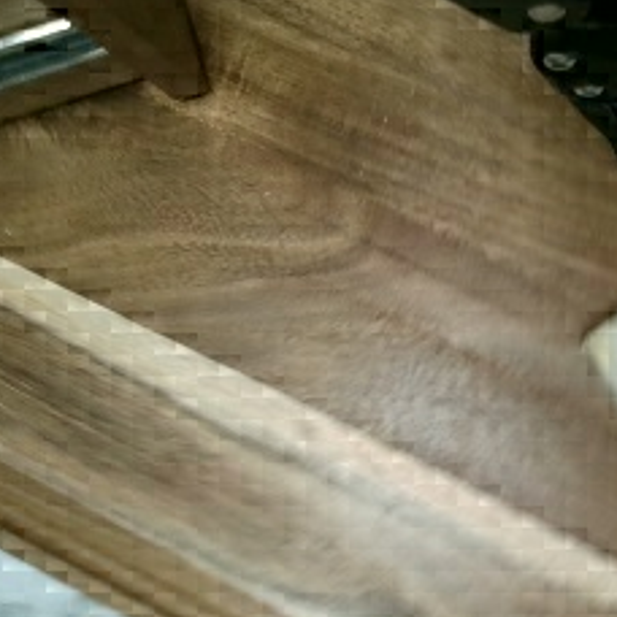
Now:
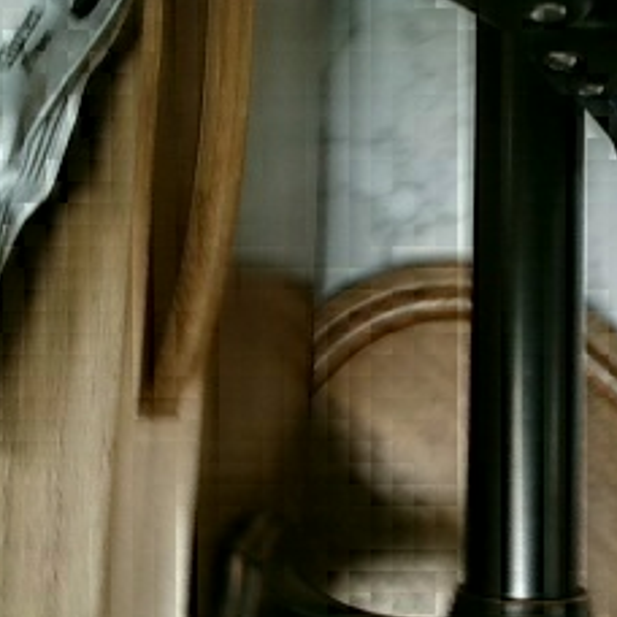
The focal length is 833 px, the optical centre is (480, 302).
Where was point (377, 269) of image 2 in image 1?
out of view
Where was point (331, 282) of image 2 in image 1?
out of view
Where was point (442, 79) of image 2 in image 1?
out of view
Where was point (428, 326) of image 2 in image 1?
out of view
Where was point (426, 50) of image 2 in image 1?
out of view
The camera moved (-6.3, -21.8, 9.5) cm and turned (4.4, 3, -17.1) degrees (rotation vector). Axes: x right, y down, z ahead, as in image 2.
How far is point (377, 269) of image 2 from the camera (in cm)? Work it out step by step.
Same point in image 1: out of view, so can't triangulate
Estimated depth ≈ 22.3 cm
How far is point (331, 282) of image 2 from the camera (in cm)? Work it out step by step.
Same point in image 1: out of view, so can't triangulate
Estimated depth ≈ 22.3 cm
